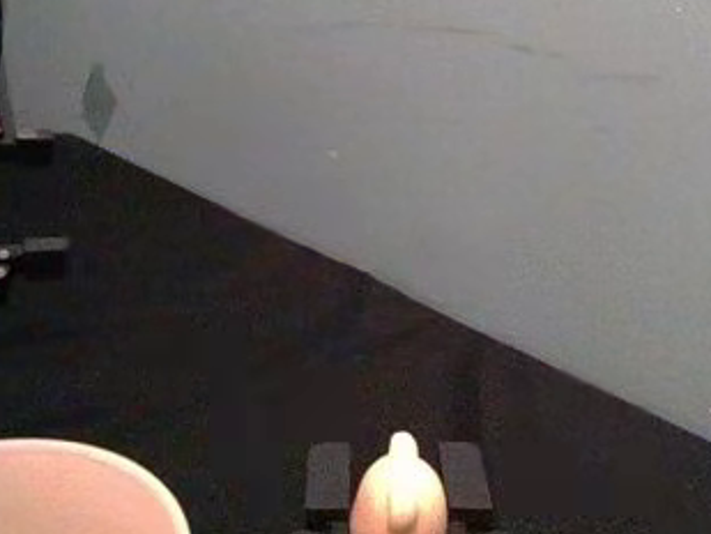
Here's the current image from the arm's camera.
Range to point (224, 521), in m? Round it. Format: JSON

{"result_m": 0.40}

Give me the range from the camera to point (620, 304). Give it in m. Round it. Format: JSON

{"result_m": 0.49}

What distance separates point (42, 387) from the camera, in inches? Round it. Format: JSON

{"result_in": 19}

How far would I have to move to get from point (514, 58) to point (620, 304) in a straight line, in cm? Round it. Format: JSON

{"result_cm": 14}

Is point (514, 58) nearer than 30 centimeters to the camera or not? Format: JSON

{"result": false}

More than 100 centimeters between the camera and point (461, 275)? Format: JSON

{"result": false}

